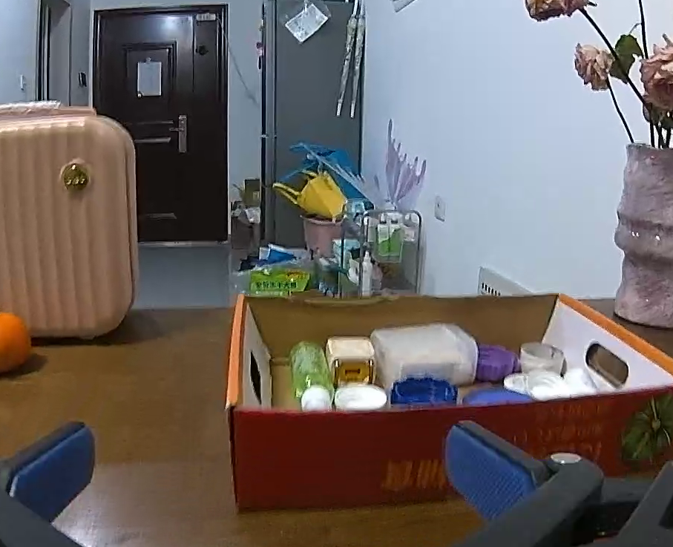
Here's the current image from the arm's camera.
How far from the camera would you say the purple lid located at (498, 364) is? No need to be exact. Write numbers in words.
forty-eight centimetres
Range to the cardboard box located at (349, 454)? No need to be exact. Write numbers in words.
thirty centimetres
How far back from the lens is the green bottle located at (309, 368)? No need to be exact. Write numbers in words.
forty-four centimetres
Need the closer of the surface at (597, 199) and the pink case located at (1, 225) to the camera.
the pink case located at (1, 225)
depth from camera for the blue lid located at (424, 390)
No need to be exact. Write numbers in words.
forty-four centimetres
I want to know how far the tabletop located at (142, 374) is from the camera. No need to be exact. Write numbers in words.
forty-eight centimetres
